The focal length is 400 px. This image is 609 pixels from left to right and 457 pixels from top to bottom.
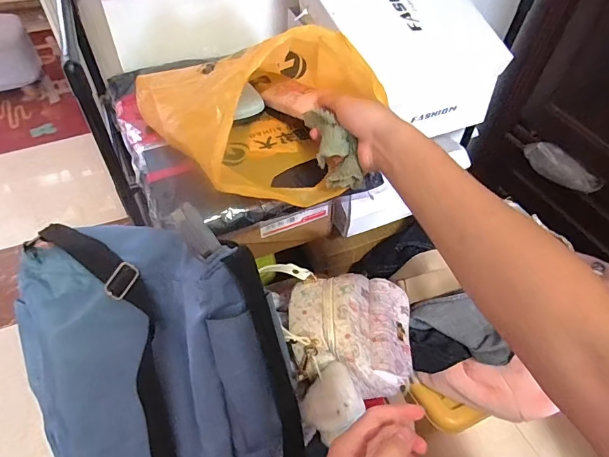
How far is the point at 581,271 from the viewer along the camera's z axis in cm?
26.9

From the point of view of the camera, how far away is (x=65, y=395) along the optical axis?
17.11 inches

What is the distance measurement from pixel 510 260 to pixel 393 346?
28.5 cm

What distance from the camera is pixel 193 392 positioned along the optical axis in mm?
374

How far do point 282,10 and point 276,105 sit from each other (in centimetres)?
25.3

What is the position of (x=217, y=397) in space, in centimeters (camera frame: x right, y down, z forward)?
(-8.1, 15.6, 37.0)

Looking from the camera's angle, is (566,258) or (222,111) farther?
(222,111)

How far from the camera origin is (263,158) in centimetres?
49.1

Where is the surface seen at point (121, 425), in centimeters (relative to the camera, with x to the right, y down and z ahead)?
(-19.6, 21.1, 42.9)

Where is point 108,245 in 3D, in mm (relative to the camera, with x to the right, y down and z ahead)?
(-218, 19, 446)

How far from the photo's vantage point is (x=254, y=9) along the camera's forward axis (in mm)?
677

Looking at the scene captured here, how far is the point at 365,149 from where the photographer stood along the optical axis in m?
0.411

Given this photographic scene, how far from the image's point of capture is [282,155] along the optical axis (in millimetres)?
496

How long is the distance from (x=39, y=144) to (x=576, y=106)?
168.0 cm

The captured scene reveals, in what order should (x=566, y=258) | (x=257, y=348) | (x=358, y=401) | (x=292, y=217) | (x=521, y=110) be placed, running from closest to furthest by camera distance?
1. (x=566, y=258)
2. (x=257, y=348)
3. (x=358, y=401)
4. (x=292, y=217)
5. (x=521, y=110)

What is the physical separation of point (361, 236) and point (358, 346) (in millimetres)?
295

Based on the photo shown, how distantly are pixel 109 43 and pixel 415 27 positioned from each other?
0.462 meters

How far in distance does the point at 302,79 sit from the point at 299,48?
4.0 cm

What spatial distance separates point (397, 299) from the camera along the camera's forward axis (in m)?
0.578

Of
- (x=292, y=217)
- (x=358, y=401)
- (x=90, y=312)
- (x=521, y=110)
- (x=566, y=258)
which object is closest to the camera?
(x=566, y=258)

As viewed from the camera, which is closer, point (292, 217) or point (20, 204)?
point (292, 217)

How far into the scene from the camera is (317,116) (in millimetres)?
452

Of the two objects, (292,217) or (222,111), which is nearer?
(222,111)
